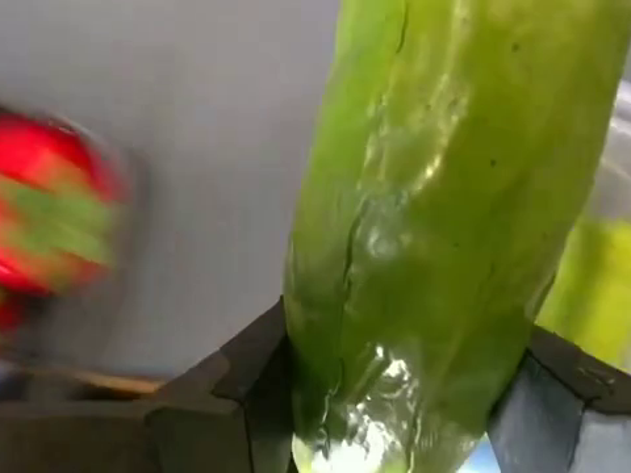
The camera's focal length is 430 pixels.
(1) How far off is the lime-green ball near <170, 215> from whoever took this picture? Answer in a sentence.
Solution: I can't answer that: there isn't a lime-green ball in the photo.
(2) Point to a long green cucumber, then give the depth in metres.
Solution: <448, 224>, 0.060 meters
(3) What's farther from the viewpoint: point <54, 209> or point <373, 409>? Answer in a sentence.
Solution: Point <54, 209> is the farther one.
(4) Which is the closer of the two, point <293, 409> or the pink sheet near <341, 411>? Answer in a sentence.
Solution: I'd need a view that shows the pink sheet, and this one doesn't.
